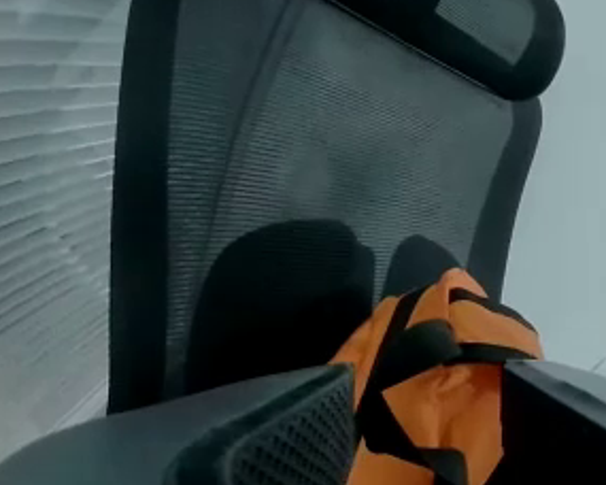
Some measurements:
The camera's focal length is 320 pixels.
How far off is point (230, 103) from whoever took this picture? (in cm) 27.1 centimeters.
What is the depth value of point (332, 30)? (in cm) 27.6 centimeters.
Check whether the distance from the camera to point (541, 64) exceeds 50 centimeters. No.
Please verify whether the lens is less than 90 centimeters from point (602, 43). Yes.
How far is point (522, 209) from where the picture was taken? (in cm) 50.1 centimeters.
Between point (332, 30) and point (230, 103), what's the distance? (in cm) 11.9 centimeters.
